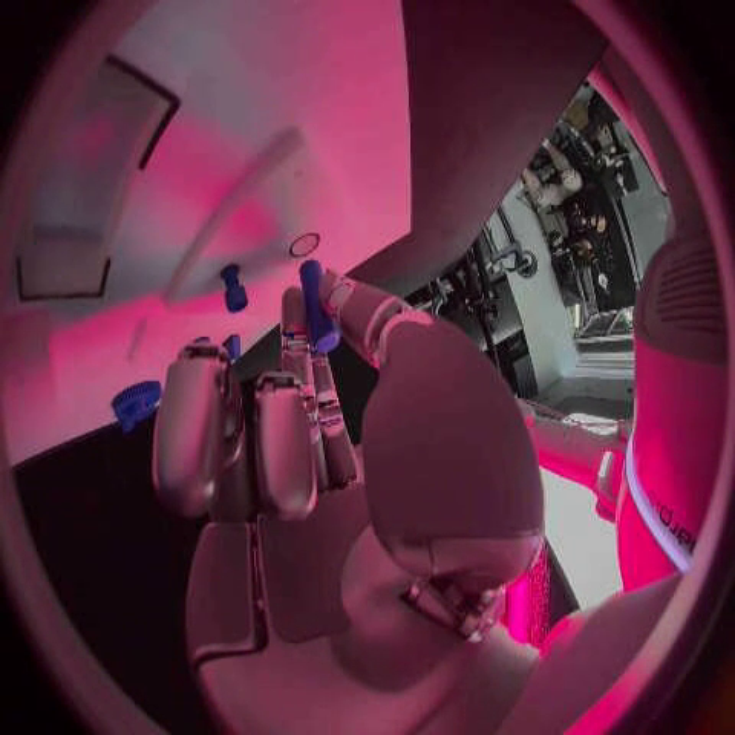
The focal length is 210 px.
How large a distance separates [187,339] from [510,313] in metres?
1.653

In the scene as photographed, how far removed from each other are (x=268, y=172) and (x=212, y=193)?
0.083ft

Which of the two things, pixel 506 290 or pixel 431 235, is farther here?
pixel 506 290

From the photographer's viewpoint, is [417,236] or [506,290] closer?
[417,236]

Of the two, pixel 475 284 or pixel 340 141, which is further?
pixel 475 284

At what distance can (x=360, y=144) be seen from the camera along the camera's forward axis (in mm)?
81

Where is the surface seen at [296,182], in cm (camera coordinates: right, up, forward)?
(-3.2, 7.2, 8.2)

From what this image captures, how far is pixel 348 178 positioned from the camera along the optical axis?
9.9cm

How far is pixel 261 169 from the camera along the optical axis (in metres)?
0.065

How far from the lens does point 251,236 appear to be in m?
0.092

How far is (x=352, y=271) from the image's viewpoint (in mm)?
229

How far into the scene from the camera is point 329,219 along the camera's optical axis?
0.122 meters

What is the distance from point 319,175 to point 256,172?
1.32 inches

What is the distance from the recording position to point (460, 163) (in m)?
0.126

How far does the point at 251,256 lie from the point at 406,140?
106mm

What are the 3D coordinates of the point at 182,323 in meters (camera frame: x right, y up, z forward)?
(-0.130, 0.025, 0.114)

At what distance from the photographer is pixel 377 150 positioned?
0.088 meters
